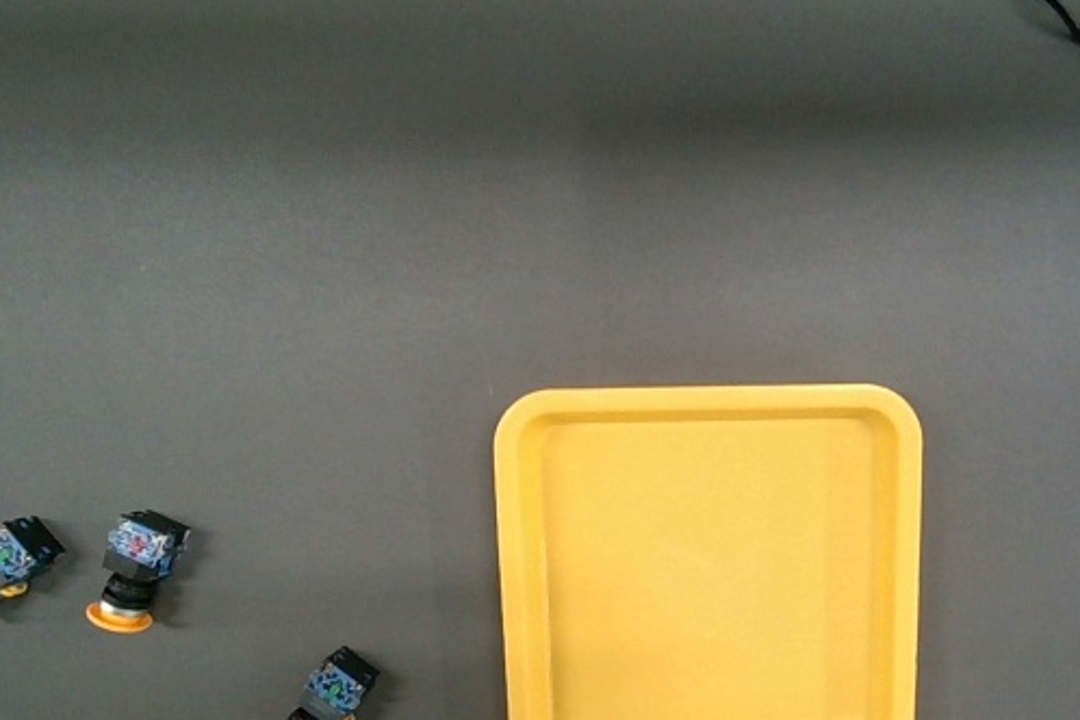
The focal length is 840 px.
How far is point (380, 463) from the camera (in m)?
0.56
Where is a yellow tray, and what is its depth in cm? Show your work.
Pixel: (710, 545)
Opposite edges: (506, 633), (916, 633)
Apparent size = 916 - 506 = 410 px
True size ≈ 26.3 cm
Depth = focal length · true size / apparent size = 840 · 26.3 / 410 = 53.9 cm
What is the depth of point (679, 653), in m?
0.57
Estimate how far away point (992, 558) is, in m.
0.55
